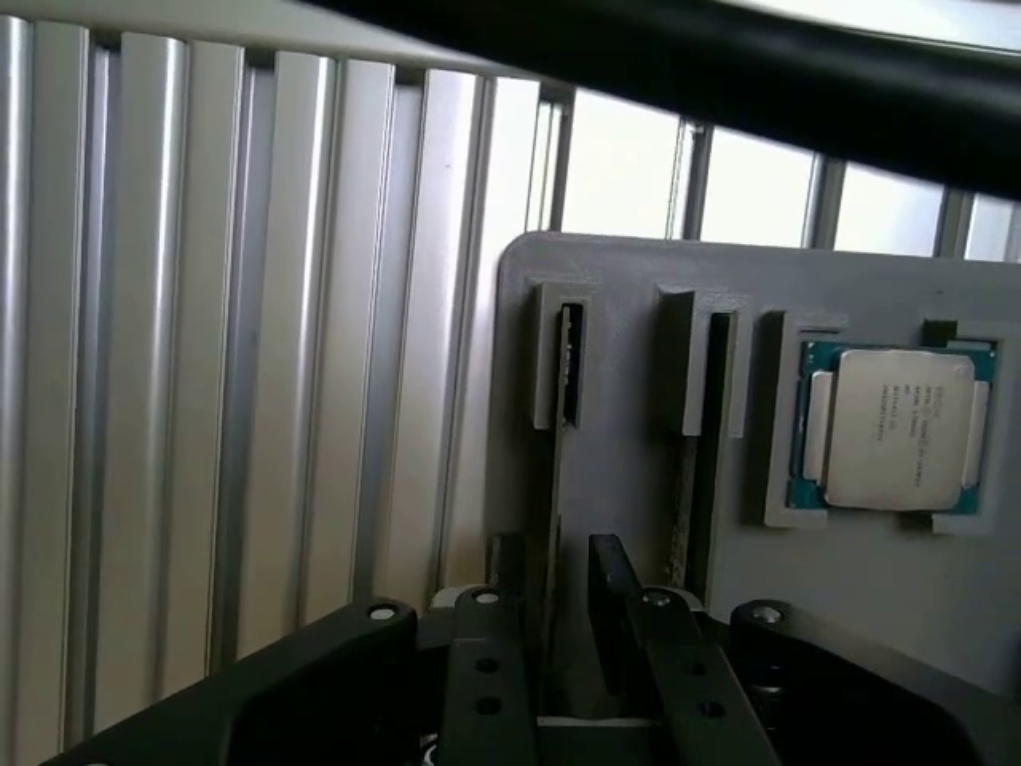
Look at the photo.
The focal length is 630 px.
width of the processor chip at column 890, row 418 in scene - 5 centimeters
